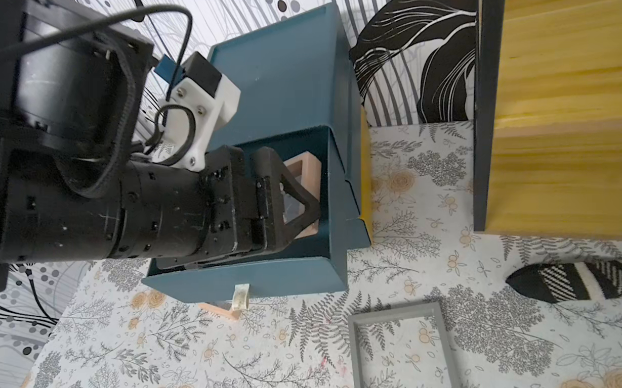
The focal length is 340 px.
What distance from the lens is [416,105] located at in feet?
1.94

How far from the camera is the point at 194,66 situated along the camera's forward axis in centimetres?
25.3

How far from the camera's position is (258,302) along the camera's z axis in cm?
49.3

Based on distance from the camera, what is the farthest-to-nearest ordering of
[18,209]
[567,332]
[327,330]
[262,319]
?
[262,319], [327,330], [567,332], [18,209]

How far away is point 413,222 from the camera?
0.49 meters

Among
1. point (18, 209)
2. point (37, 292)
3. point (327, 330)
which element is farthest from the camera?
point (37, 292)

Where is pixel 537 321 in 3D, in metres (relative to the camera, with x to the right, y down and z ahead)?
(0.242, 0.129, 0.371)

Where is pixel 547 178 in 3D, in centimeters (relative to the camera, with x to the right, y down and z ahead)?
(29.5, -1.6, 44.8)

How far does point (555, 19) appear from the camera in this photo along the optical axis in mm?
364

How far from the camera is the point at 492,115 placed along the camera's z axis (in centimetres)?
30.1

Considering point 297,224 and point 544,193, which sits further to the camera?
point 544,193

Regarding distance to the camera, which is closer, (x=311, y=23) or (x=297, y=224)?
(x=297, y=224)

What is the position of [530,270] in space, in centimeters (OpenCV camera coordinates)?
(23.9, 7.9, 38.3)

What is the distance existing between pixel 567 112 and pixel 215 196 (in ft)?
0.96

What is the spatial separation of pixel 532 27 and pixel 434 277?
27.0cm

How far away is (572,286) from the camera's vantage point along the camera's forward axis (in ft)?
1.17

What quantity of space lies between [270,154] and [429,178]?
1.133ft

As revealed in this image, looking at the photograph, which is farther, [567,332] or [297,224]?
[567,332]

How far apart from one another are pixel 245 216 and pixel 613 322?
1.261 ft

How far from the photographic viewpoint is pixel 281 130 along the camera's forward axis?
332 millimetres

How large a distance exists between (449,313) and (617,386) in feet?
0.50

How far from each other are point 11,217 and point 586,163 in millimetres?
559

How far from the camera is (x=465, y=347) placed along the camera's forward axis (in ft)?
1.24
